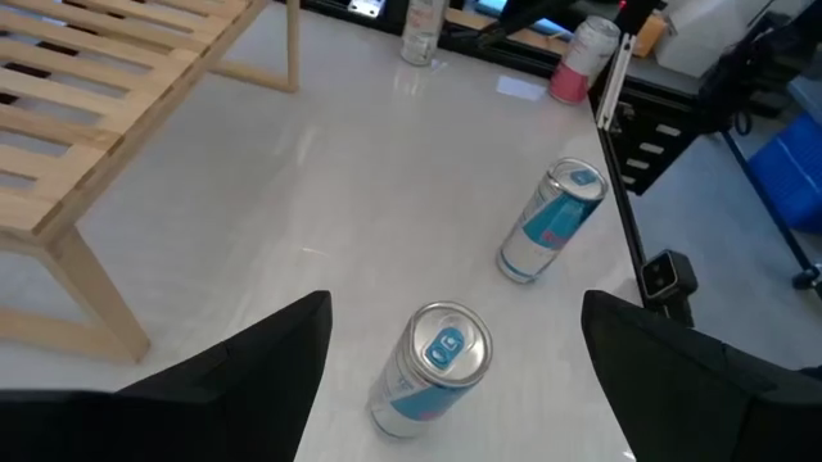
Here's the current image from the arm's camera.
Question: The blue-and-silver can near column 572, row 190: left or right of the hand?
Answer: Right

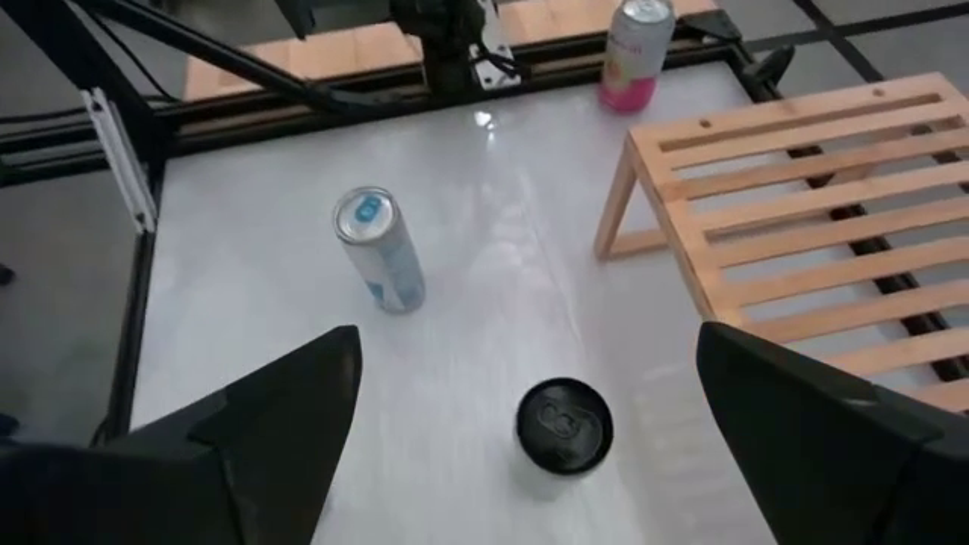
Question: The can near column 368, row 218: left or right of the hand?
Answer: Left

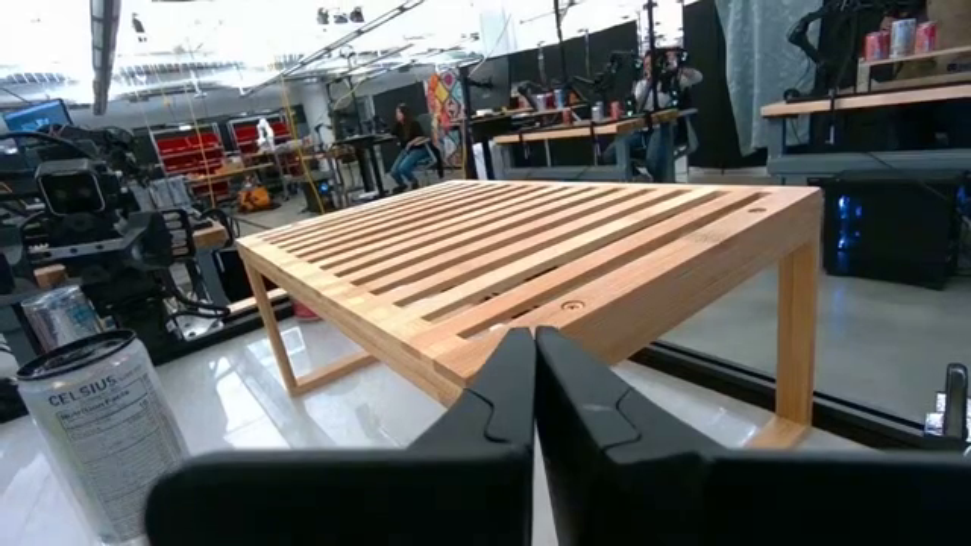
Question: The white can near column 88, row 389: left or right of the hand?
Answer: Left

